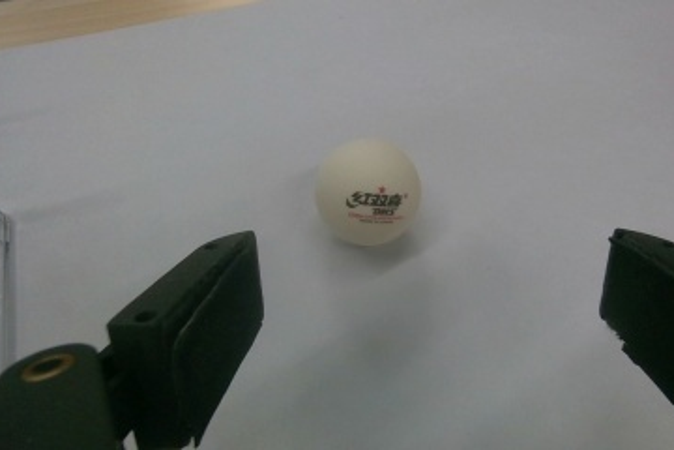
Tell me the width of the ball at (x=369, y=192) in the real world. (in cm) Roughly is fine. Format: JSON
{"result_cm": 4}
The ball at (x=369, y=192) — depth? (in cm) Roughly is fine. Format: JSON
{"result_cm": 14}
